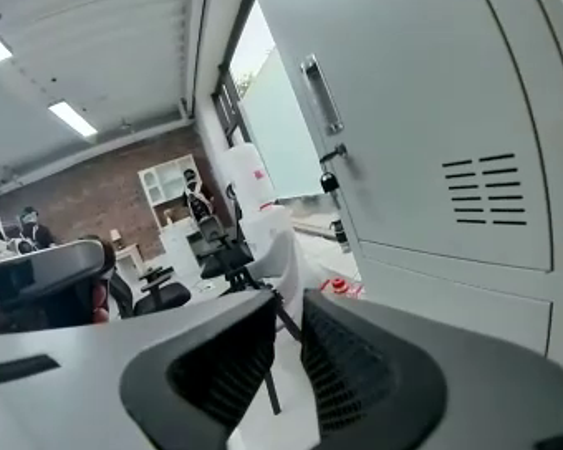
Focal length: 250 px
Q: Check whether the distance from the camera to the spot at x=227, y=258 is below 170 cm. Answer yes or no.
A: No
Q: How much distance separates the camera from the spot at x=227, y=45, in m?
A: I'd estimate 2.323 m.
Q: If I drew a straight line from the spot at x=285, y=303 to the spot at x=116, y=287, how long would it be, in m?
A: About 1.392 m.
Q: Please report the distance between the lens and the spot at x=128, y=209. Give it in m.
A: I'd say 4.135 m.
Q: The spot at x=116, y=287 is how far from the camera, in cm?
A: It's about 175.8 cm away.
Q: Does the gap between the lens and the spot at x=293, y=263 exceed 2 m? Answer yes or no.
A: No
